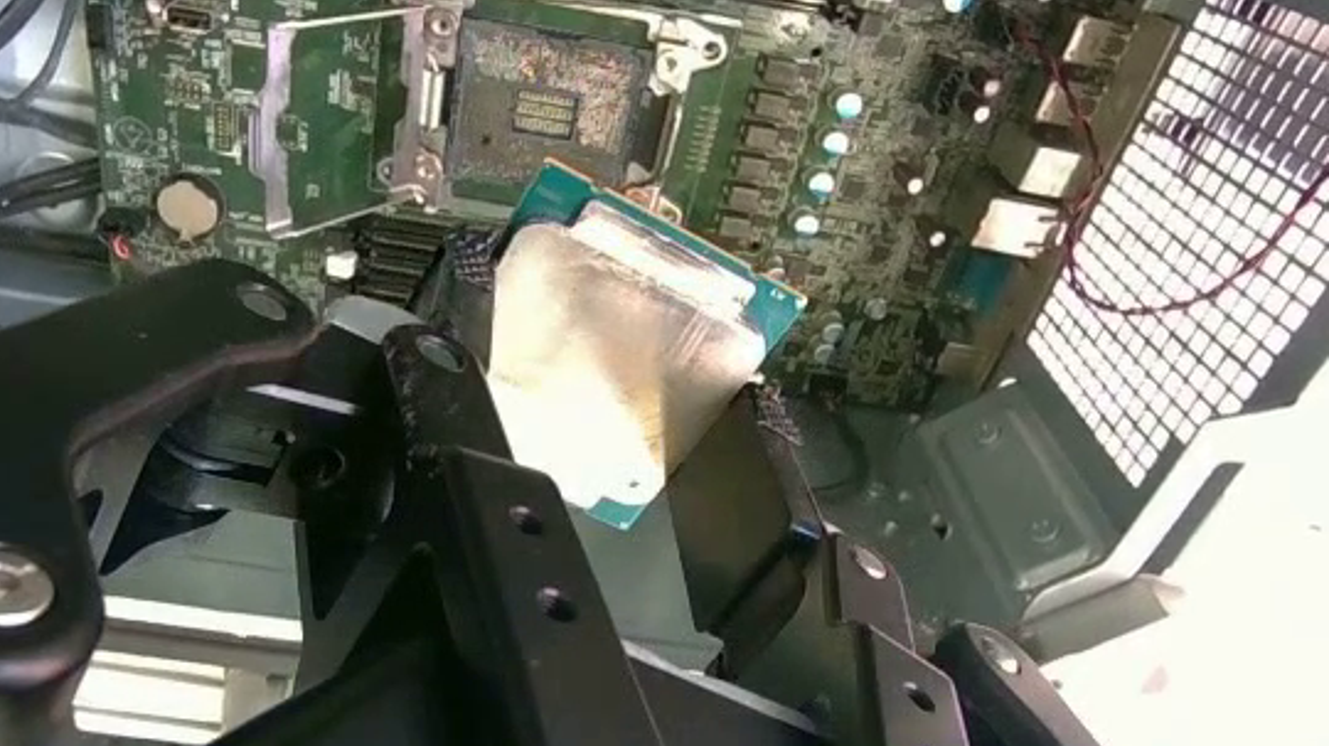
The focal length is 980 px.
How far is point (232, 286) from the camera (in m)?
0.104
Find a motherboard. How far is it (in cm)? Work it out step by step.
Position in the image: (353, 30)
Opposite edges: (99, 120), (1069, 120)
Apparent span = 1069 - 99 = 970 px
Real span ~ 30.2 cm
Depth = focal length * real span / apparent span = 980 * 30.2 / 970 = 30.5 cm
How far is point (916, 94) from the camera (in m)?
0.302
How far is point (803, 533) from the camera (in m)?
0.121
